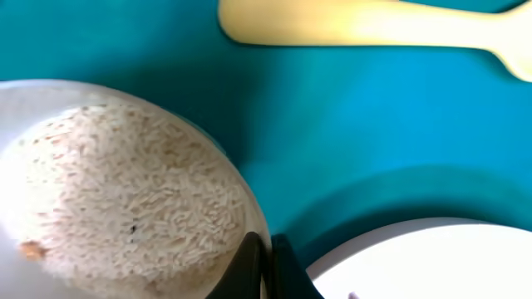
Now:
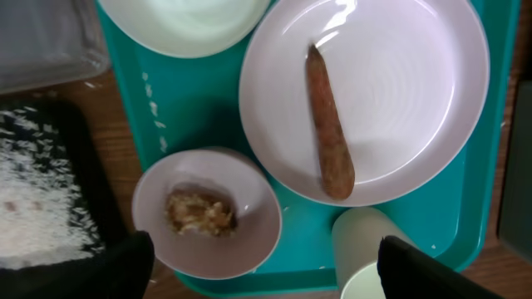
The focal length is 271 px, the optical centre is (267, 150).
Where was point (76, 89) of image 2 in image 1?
out of view
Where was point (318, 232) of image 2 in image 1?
out of view
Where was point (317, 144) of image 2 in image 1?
out of view
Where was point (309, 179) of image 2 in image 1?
out of view
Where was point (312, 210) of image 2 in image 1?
out of view
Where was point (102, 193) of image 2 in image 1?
out of view
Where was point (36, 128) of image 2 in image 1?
out of view
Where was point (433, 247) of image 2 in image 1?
out of view
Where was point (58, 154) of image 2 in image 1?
out of view
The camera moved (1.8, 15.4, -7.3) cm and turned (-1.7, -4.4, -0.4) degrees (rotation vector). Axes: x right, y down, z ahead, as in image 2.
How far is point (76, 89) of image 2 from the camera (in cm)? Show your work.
Same point in image 1: out of view, so can't triangulate
Estimated depth ≈ 23.8 cm
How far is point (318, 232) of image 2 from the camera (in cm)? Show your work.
Same point in image 1: out of view, so can't triangulate
Estimated depth ≈ 27.1 cm
